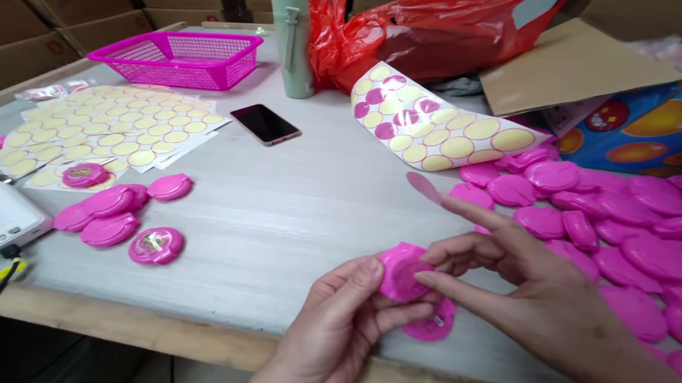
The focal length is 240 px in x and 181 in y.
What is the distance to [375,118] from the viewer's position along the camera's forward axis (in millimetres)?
436

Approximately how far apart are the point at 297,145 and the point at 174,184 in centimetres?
20.5

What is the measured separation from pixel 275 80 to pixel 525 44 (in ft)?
1.722

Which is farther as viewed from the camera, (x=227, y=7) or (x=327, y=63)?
(x=227, y=7)

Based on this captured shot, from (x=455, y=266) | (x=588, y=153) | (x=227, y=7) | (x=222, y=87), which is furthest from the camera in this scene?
(x=227, y=7)

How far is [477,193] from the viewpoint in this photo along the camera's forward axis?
0.351m

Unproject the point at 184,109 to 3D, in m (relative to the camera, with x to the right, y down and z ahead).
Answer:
(-0.321, -0.224, 0.450)

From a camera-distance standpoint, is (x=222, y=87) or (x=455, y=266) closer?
(x=455, y=266)

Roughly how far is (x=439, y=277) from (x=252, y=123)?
0.573 metres

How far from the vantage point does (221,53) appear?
0.626 metres

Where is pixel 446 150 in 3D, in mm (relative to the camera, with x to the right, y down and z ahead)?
(148, -80, 351)

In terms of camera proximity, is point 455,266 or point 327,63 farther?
point 327,63

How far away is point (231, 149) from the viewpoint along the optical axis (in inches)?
15.68

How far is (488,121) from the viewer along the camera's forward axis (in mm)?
322

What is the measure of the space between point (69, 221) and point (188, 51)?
68.5cm

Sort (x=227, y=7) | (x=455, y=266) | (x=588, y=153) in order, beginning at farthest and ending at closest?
(x=227, y=7)
(x=588, y=153)
(x=455, y=266)

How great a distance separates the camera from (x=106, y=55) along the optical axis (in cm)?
48.2

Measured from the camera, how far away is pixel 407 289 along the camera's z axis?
8.23 inches

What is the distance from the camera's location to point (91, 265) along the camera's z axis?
0.893ft

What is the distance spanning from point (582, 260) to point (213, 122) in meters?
0.589

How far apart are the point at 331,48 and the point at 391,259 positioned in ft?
1.452

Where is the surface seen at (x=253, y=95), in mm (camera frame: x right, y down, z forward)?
(-204, -298, 520)

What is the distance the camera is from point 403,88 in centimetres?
41.4
